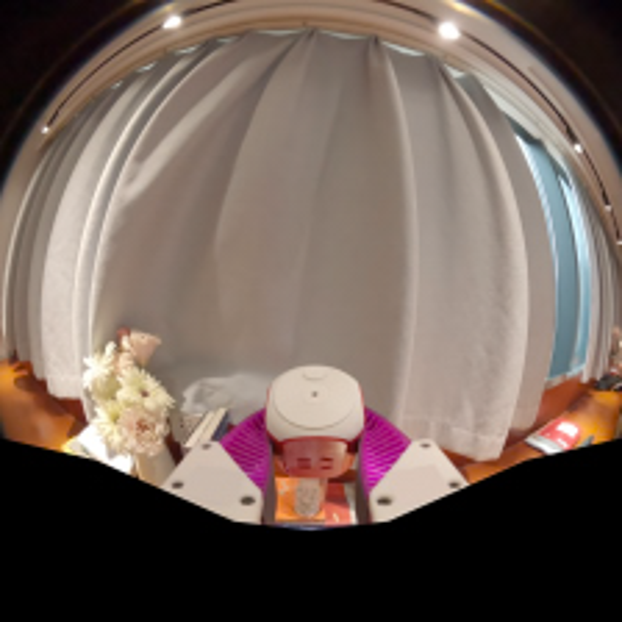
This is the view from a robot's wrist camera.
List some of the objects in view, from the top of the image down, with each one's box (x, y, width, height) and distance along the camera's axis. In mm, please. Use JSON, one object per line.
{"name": "flower bouquet", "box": [83, 328, 92, 130], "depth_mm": 275}
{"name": "book", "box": [200, 408, 28, 34], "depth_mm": 420}
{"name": "white vase", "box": [133, 444, 42, 42], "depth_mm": 327}
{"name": "book", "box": [275, 478, 83, 50], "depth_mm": 437}

